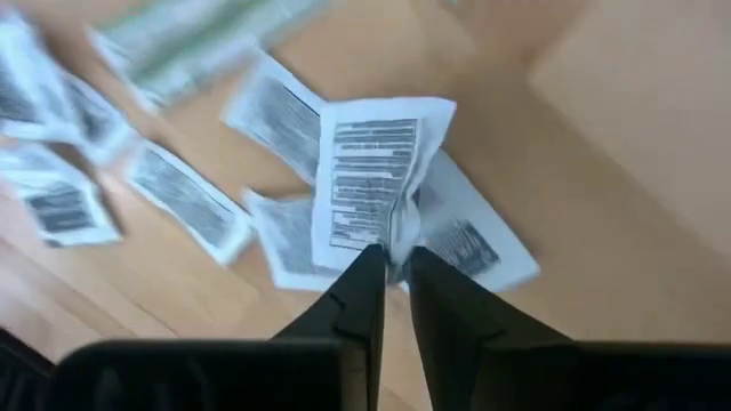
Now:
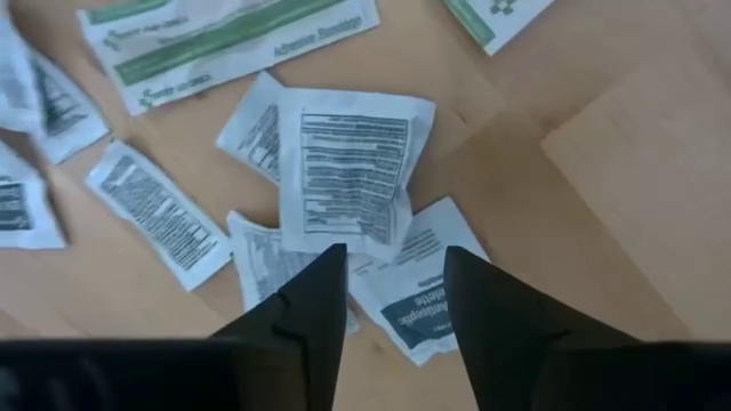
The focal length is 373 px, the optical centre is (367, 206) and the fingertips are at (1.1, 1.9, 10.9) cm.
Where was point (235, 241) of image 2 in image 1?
[256, 218]
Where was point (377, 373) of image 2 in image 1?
[400, 330]
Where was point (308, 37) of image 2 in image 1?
[284, 20]
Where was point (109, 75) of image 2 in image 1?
[123, 81]
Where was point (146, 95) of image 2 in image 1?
[157, 95]
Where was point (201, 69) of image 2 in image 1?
[197, 64]
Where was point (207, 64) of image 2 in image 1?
[201, 59]
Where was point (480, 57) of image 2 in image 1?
[449, 5]
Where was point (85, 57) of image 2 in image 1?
[100, 66]
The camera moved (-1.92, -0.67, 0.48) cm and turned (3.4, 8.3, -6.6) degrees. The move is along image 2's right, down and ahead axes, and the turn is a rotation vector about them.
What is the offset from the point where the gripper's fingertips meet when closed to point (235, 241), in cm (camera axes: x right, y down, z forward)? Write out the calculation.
Match in image 1: (256, 218)
Lens distortion: small
Corrected for the turn = (256, 218) rotated by (-3.4, -8.3, 6.6) degrees = (192, 225)
Disparity in x = 192 - 235 = -43 px
Pixels from centre = 192 - 367 = -175 px
Depth = (focal length * move right - pixels from centre * move ahead) / disparity = (373 * (-1.92) - (-175) * 0.48) / (-43) = (-716.16 - (-84)) / (-43) = -632.16 / (-43) = 14.7 cm
Right of the camera = (x - centre x) * depth / focal length = (235 - 367) * 14.7 / 373 = -5.2 cm
Down from the camera = (y - centre y) * depth / focal length = (241 - 206) * 14.7 / 373 = 1.4 cm
Offset = (right, down, depth) - fingertips = (-5.2, 1.4, 14.7) - (1.1, 1.9, 10.9) = (-6.3, -0.5, 3.8) cm
Is that point where the fingertips would close? no
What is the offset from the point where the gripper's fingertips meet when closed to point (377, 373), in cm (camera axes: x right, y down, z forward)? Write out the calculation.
Match in image 1: (400, 330)
Lens distortion: small
Corrected for the turn = (400, 330) rotated by (-3.4, -8.3, 6.6) degrees = (330, 355)
Disparity in x = 330 - 377 = -47 px
Pixels from centre = 330 - 367 = -37 px
Depth = (focal length * move right - pixels from centre * move ahead) / disparity = (373 * (-1.92) - (-37) * 0.48) / (-47) = (-716.16 - (-17.76)) / (-47) = -698.4 / (-47) = 14.9 cm
Right of the camera = (x - centre x) * depth / focal length = (377 - 367) * 14.9 / 373 = 0.4 cm
Down from the camera = (y - centre y) * depth / focal length = (373 - 206) * 14.9 / 373 = 6.7 cm
Offset = (right, down, depth) - fingertips = (0.4, 6.7, 14.9) - (1.1, 1.9, 10.9) = (-0.7, 4.8, 4.0) cm
Is that point where the fingertips would close? no
